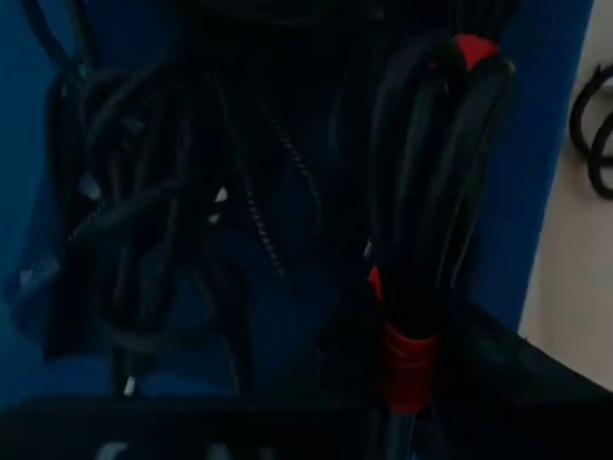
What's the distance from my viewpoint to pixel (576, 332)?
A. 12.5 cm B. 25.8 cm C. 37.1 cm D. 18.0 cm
D.

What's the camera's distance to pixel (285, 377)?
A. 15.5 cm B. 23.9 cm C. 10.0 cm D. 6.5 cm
D.

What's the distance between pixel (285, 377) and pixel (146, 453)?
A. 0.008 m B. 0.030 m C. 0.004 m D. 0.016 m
B.

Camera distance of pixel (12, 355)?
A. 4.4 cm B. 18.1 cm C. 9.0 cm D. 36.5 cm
B.

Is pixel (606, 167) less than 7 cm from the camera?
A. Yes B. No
B.

